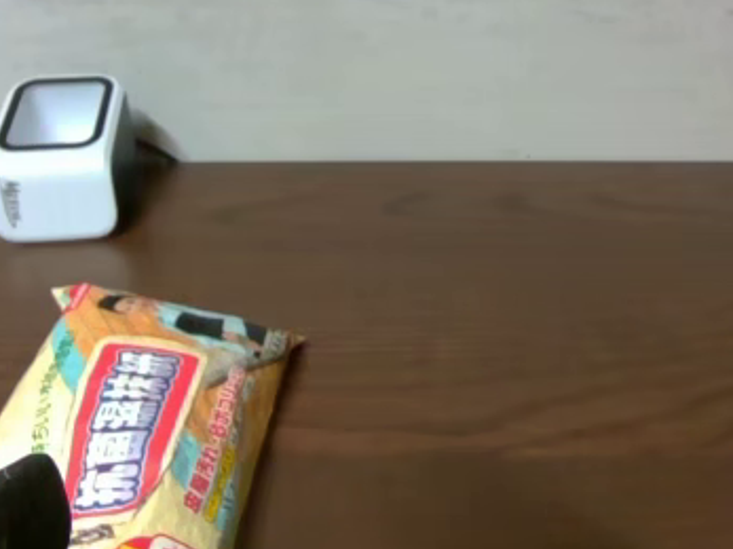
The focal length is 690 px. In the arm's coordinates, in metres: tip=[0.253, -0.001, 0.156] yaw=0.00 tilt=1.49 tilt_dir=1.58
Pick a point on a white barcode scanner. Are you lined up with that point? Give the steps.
White barcode scanner: pixel (58, 163)
Where the gripper would land, going straight down: below the image
Error right in the image ≈ -0.239 m
Error up in the image ≈ 0.365 m
Image right, in the arm's axes = (cos(yaw), sin(yaw)) = (cos(0.00), sin(0.00)) = (1.000, 0.000)
Image up, in the arm's axes = (-sin(yaw), cos(yaw)) = (0.000, 1.000)
Move = error right × image right + error up × image up = -0.239 × (1.000, 0.000) + 0.365 × (0.000, 1.000) = (-0.239, 0.365) m
Target = tip + move = (0.253, -0.001) + (-0.239, 0.365) = (0.014, 0.364) m
Length of the move = √((-0.239)² + 0.365²) = 0.436 m
Lined up (within 0.02 m)? 0.436 ≥ 0.02, so no
